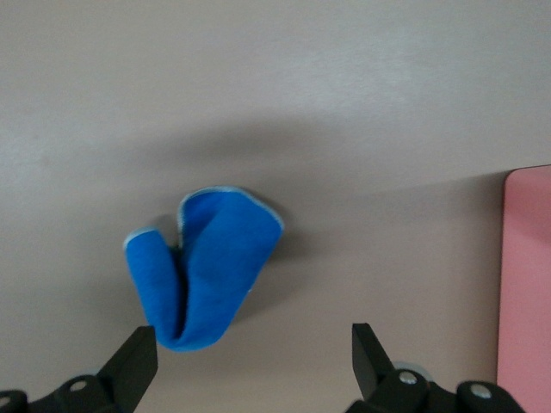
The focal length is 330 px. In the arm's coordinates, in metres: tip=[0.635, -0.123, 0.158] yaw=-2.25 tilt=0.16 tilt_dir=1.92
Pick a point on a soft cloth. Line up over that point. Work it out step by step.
Soft cloth: pixel (194, 284)
Spot straight below the gripper: (277, 233)
Error right in the picture ≈ -0.062 m
Error up in the picture ≈ -0.024 m
Picture right, in the arm's axes = (cos(yaw), sin(yaw)) = (cos(-2.25), sin(-2.25)) = (-0.628, -0.778)
Picture up, in the arm's axes = (-sin(yaw), cos(yaw)) = (0.778, -0.628)
Move = error right · picture right + error up · picture up = -0.062 · (-0.628, -0.778) + (-0.024) · (0.778, -0.628) = (0.020, 0.063) m
New position = tip + move = (0.635, -0.123) + (0.020, 0.063) = (0.655, -0.060) m
Length of the move = √(0.020² + 0.063²) = 0.066 m
Lined up before the move (within 0.02 m)? 0.066 ≥ 0.02, so no
